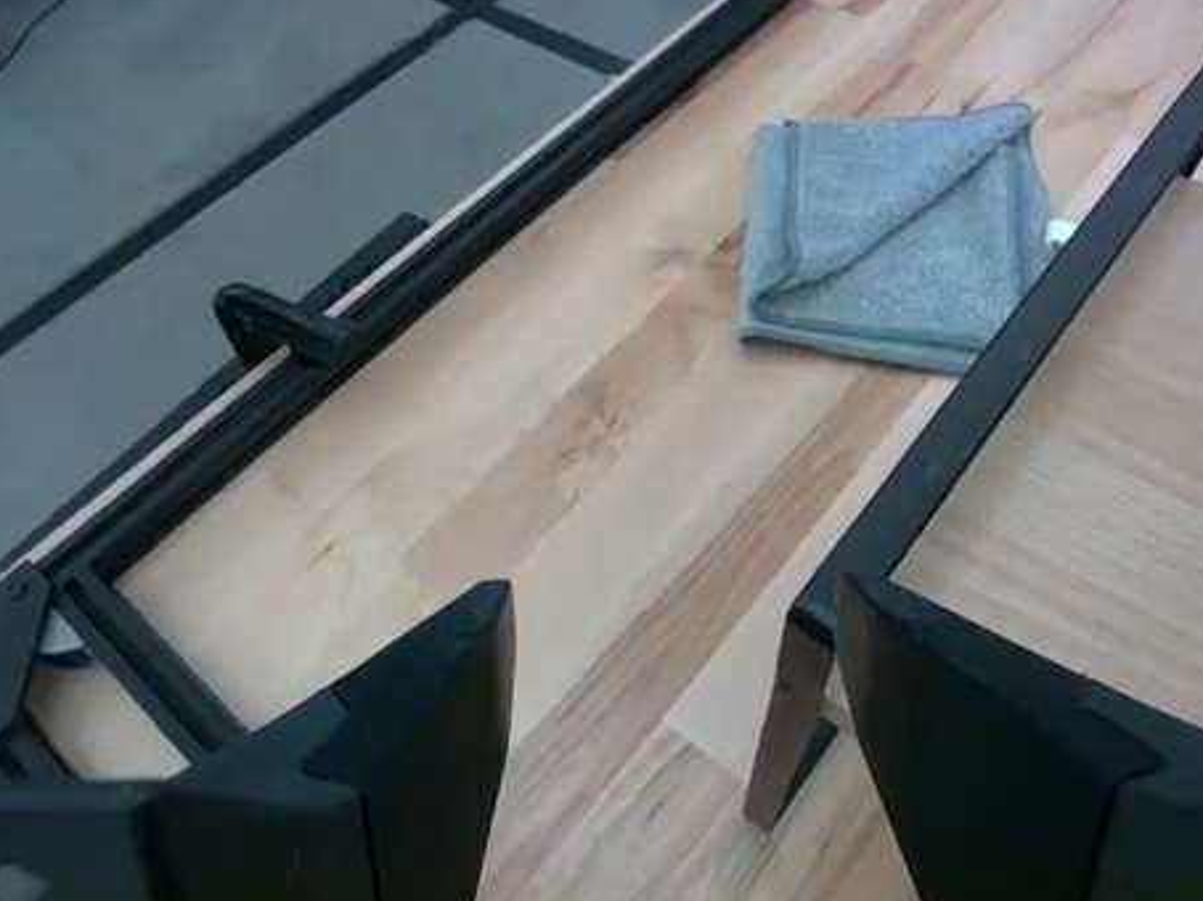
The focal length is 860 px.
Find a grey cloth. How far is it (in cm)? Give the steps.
Position in the image: (896, 205)
Endpoints: (745, 238), (1042, 238)
Size in pixels = 1042 - 745 = 297 px
True size ≈ 14.6 cm
Depth = focal length · true size / size in pixels = 860 · 14.6 / 297 = 42.3 cm
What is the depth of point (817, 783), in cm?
30.9
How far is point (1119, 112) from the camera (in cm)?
48.9
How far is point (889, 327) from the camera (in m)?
0.406
